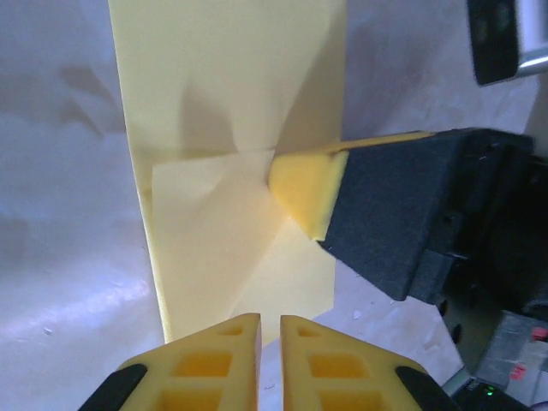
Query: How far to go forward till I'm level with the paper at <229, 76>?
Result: 0.063 meters
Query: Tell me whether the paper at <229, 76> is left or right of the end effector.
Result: left
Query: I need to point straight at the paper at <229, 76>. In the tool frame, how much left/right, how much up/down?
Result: 0.016 meters left, 0.061 meters up
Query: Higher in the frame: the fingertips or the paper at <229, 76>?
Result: the paper at <229, 76>
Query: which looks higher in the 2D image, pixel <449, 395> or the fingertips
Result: the fingertips
